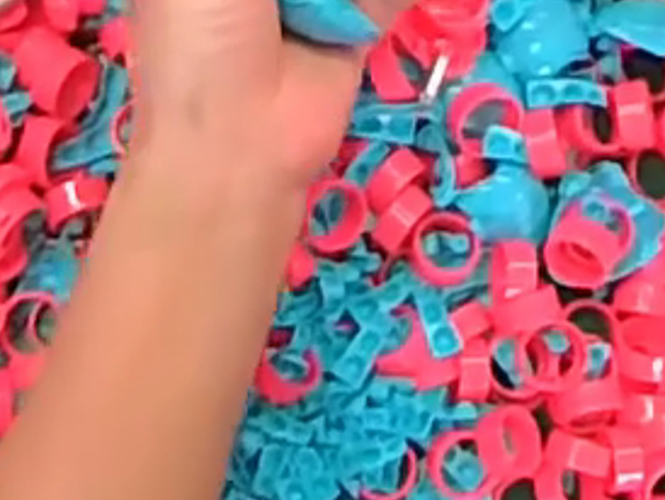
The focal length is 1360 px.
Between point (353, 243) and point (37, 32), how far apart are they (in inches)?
5.25

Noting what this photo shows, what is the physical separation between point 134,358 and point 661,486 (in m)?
0.23

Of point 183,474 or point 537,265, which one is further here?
point 537,265

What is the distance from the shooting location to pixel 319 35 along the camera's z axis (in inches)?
15.75

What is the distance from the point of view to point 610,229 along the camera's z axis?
1.629 ft

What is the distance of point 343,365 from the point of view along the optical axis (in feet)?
1.60

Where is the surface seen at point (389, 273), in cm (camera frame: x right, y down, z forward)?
(2.1, 0.9, 50.4)

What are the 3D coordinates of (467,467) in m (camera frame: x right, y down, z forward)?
(0.050, 0.081, 0.503)

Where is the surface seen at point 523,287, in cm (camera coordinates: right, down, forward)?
(6.9, 1.4, 49.0)

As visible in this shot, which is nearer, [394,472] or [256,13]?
[256,13]

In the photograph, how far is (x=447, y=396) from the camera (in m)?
0.50

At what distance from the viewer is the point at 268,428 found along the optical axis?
1.597 feet

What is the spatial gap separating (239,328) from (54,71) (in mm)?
141

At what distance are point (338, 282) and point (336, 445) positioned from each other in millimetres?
59

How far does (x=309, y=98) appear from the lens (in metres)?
0.40

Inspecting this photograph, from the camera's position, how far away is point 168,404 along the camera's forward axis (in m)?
0.40

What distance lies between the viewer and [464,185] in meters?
0.50

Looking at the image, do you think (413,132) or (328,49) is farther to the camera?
(413,132)

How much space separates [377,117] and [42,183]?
0.395 ft

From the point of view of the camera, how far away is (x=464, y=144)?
1.630 ft

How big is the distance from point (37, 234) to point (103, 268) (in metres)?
0.11
